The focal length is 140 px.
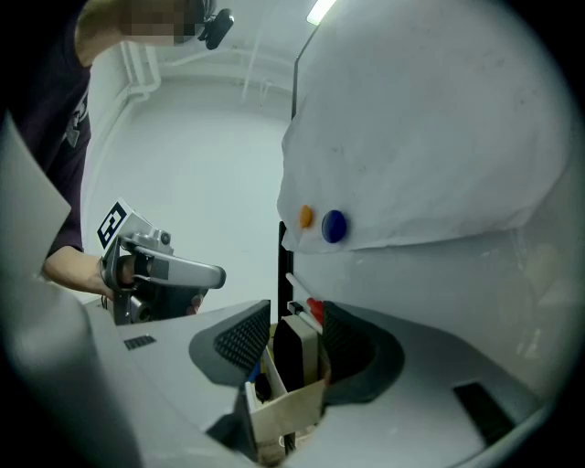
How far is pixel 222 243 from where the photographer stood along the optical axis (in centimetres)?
122.7

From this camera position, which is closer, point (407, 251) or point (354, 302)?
point (407, 251)

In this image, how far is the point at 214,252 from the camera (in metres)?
1.19

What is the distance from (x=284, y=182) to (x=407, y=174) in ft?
0.67

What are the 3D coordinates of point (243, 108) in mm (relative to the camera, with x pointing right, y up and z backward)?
(-645, 1603, -1363)

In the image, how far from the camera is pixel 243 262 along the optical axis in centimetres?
128.6

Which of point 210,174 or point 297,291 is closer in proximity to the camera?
point 297,291

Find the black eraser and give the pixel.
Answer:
(292, 352)

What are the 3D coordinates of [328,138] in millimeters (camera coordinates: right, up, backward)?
(35, 96, -122)

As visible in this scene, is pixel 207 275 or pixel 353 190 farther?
pixel 207 275

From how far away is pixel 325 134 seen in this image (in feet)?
0.41

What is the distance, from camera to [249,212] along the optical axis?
1353 millimetres

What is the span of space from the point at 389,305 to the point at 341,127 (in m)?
0.14

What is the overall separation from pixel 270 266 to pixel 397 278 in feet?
4.57

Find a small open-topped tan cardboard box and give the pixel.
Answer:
[286,409]

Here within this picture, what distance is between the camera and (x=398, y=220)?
0.06 meters

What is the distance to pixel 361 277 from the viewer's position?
0.292 feet

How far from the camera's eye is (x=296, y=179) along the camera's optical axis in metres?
0.20

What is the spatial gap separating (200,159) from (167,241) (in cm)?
147.9
